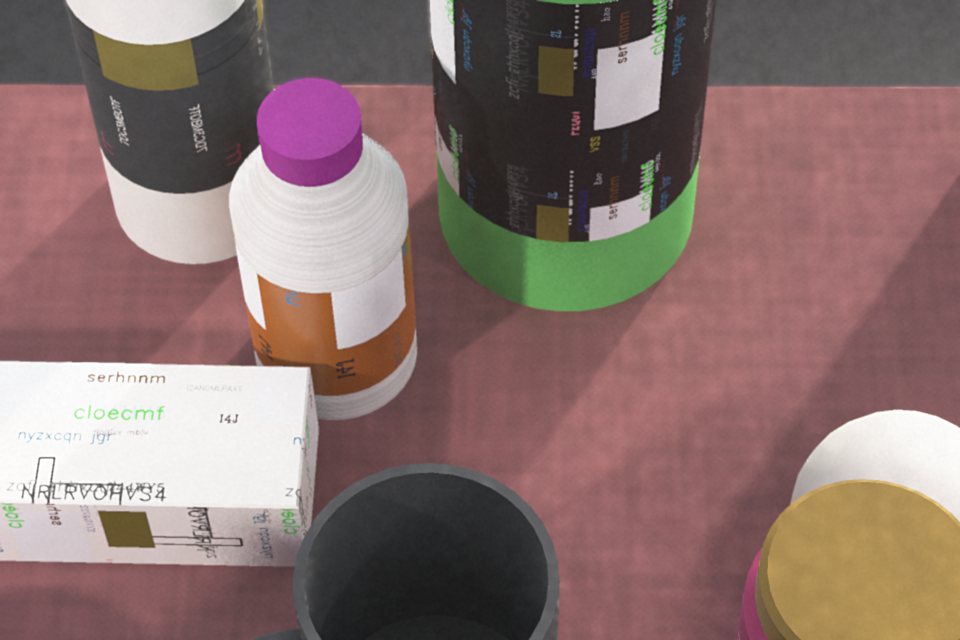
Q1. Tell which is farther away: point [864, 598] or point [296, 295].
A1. point [296, 295]

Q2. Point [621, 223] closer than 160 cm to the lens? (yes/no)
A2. yes

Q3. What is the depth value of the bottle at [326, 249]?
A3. about 68.6 cm

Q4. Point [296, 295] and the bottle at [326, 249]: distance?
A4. about 2.3 cm

